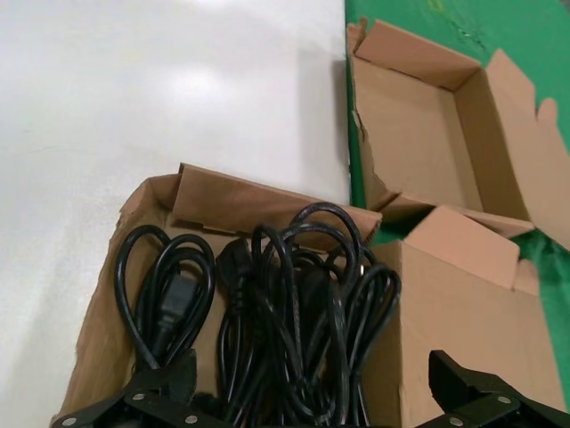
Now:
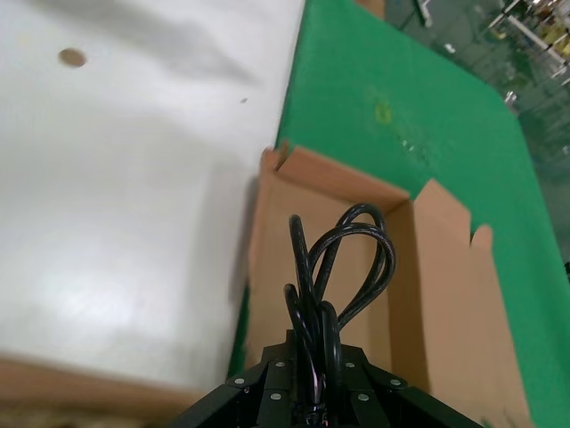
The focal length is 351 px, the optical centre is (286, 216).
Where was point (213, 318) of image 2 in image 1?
[328, 173]
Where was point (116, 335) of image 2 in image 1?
hidden
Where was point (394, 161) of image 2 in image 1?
[454, 46]
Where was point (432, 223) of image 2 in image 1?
[503, 89]
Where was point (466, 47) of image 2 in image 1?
out of view
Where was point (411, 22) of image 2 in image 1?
out of view
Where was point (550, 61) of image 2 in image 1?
out of view
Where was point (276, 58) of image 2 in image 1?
out of view
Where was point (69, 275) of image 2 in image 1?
[205, 139]
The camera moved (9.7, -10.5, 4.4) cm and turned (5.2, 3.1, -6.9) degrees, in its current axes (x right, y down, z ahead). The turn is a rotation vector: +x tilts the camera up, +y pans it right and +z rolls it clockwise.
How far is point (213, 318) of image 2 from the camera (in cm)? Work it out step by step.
Same point in image 1: (328, 173)
Lens distortion: small
Corrected for the turn = (328, 173) rotated by (-5.2, -3.1, 6.9) degrees = (312, 209)
Shift in y = 209 - 318 = -109 px
Pixels from centre = 209 - 216 = -7 px
Depth = (focal length * move down - pixels from centre * move ahead) / shift = (351 * (-10.5) - (-7) * 4.4) / (-109) = (-3685.5 - (-30.8)) / (-109) = -3654.7 / (-109) = 33.5 cm
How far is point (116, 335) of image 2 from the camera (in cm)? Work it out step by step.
Same point in image 1: hidden, so can't triangulate
Estimated depth ~ 29.4 cm
